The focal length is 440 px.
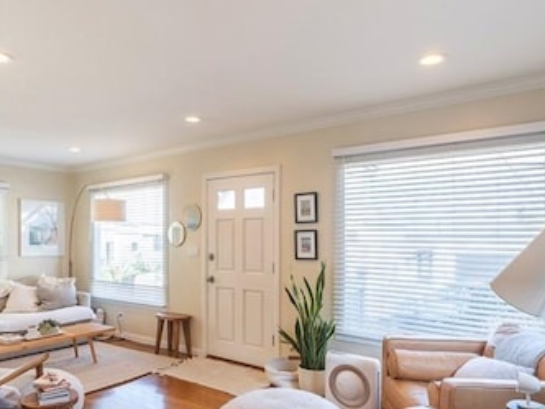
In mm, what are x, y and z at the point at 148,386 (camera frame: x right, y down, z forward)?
(-1125, 1647, 3713)

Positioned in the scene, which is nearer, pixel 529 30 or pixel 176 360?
pixel 529 30

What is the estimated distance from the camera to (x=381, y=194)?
382 cm

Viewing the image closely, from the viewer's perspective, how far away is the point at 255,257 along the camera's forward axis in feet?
14.8

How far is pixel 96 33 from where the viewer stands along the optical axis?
235 centimetres

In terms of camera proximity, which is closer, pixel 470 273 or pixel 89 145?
pixel 470 273

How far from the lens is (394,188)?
12.3 feet

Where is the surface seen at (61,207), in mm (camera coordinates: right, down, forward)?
(-3131, 61, 6198)

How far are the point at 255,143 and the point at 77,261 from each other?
3473 mm

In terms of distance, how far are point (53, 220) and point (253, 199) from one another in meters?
3.35

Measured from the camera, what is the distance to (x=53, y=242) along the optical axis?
6051 mm

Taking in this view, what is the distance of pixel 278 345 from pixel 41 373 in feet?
7.32

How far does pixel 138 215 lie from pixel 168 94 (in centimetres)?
261

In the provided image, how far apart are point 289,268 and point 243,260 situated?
59cm

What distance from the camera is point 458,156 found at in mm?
3507

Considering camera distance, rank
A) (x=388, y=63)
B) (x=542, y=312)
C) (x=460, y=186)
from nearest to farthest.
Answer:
1. (x=542, y=312)
2. (x=388, y=63)
3. (x=460, y=186)

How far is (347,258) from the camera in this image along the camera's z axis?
3.95 meters

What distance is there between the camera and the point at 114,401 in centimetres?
333

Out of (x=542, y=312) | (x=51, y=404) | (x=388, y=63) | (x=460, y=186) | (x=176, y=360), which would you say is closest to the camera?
(x=542, y=312)

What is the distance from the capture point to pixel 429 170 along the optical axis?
362 cm

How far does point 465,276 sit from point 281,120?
2.07 m

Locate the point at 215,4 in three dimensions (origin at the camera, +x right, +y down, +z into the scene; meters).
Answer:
(-0.28, -0.92, 2.11)
